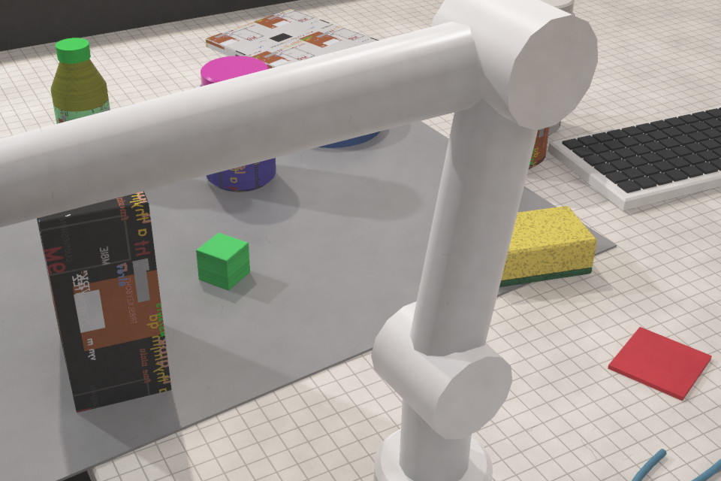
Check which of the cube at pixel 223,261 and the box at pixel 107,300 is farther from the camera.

the cube

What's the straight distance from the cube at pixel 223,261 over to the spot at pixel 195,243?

84 millimeters

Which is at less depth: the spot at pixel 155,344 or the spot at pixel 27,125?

the spot at pixel 155,344

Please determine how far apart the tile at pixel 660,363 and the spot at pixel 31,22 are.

898 millimeters

